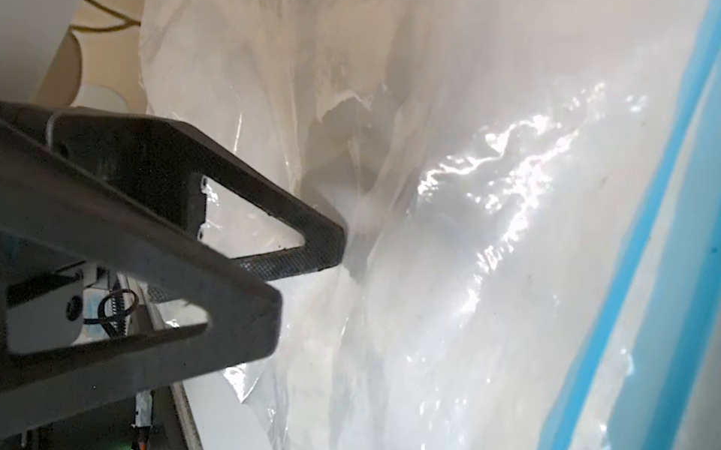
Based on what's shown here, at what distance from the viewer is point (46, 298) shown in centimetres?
17.0

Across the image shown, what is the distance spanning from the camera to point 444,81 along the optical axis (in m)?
0.157

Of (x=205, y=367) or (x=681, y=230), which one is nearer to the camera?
(x=681, y=230)

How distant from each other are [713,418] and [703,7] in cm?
7.4

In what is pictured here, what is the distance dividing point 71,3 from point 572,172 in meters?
0.148

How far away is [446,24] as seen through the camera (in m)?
0.159

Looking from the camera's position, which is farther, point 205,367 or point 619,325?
point 205,367

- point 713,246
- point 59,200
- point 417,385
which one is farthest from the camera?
point 417,385

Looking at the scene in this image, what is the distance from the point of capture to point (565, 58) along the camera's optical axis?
116 mm

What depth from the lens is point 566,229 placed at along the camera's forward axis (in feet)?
0.366

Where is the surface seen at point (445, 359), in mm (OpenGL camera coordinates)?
(26, -37, -145)

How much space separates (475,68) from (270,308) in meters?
0.083

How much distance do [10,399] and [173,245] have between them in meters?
0.045

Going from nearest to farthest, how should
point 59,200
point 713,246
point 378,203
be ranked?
point 713,246
point 59,200
point 378,203

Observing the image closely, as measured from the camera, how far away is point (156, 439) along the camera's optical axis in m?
0.395

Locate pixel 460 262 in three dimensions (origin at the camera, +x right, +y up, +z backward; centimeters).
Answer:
(3.0, -1.0, -14.2)

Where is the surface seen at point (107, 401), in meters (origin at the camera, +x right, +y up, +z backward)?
(-0.055, -0.038, -0.128)

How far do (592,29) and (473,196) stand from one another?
50 mm

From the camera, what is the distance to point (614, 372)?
0.328ft

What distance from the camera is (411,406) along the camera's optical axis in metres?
0.158

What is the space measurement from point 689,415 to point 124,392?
0.406 ft

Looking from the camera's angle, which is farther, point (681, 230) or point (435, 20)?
point (435, 20)

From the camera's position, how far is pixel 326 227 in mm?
201
